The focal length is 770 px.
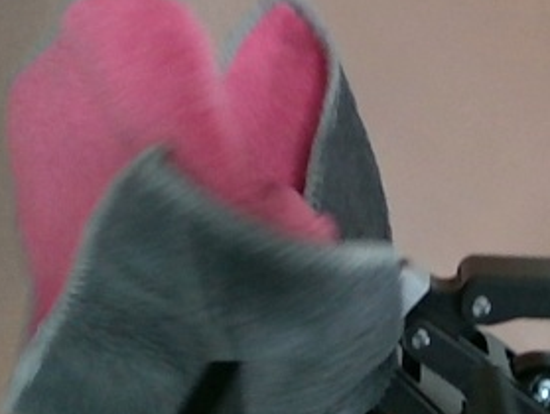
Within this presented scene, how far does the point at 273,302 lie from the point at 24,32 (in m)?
0.372

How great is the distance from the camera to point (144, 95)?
0.166m

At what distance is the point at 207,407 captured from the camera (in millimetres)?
146

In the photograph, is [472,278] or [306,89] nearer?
[306,89]

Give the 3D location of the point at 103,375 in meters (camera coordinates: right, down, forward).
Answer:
(-0.036, 0.036, 0.174)

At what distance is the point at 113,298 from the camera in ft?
0.548

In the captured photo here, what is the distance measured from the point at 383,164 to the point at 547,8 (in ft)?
0.761

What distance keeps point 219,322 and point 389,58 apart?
20.45 inches

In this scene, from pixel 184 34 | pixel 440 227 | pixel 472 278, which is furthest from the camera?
pixel 440 227

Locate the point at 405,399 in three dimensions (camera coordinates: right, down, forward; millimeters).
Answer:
(34, 50, 199)

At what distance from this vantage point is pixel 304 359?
17.1cm

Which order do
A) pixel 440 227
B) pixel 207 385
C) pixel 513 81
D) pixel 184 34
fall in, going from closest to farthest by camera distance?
pixel 207 385 → pixel 184 34 → pixel 513 81 → pixel 440 227

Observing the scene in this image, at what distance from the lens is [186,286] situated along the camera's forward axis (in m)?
0.165

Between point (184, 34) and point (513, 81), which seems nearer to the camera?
point (184, 34)

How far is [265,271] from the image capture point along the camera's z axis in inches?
6.32

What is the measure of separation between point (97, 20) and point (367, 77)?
0.494 meters

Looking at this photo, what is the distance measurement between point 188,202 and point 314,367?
0.047 metres

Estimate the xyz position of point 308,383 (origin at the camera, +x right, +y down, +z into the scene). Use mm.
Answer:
(8, 39, 176)

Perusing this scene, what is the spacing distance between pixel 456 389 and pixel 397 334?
28 mm

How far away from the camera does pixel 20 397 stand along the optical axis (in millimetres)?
177

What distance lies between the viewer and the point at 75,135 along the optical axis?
172 millimetres

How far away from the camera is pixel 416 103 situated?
702mm
